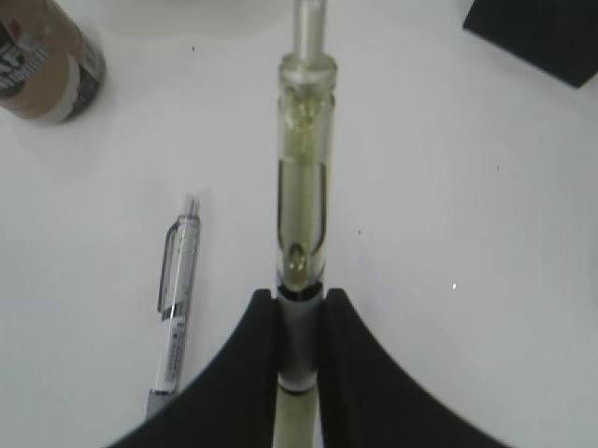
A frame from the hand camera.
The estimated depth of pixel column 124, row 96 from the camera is 262 millimetres.
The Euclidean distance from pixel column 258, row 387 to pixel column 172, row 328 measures 162 millimetres.
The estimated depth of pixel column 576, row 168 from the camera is 239 millimetres.
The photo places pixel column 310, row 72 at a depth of 83 millimetres.
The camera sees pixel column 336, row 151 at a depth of 248 millimetres.
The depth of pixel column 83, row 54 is 238 millimetres.
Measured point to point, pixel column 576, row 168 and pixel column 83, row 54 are 261 millimetres apart.
